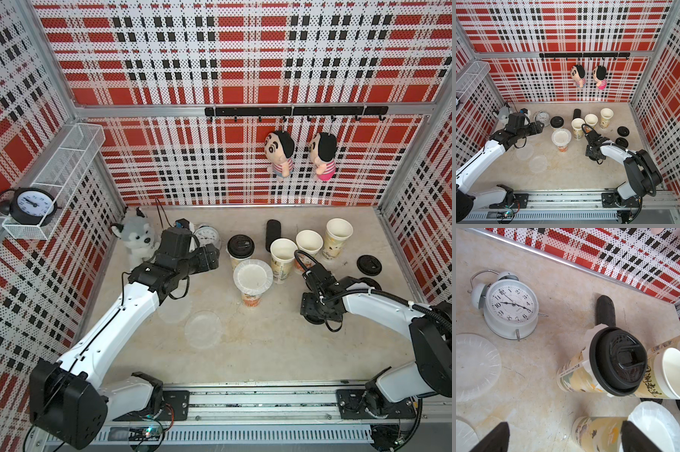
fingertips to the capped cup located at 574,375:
14.0 centimetres
